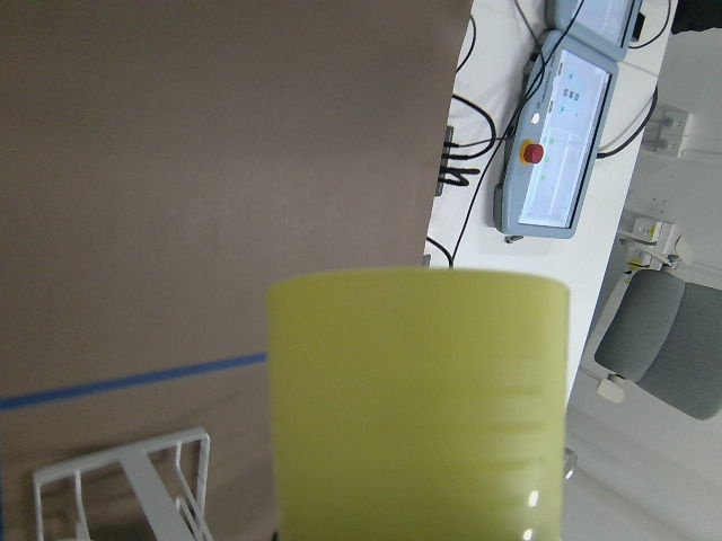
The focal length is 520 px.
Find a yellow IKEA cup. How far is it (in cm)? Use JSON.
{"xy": [417, 380], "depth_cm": 10.4}
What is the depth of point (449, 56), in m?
0.495
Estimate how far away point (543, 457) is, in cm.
11.5
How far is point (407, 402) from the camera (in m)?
0.104
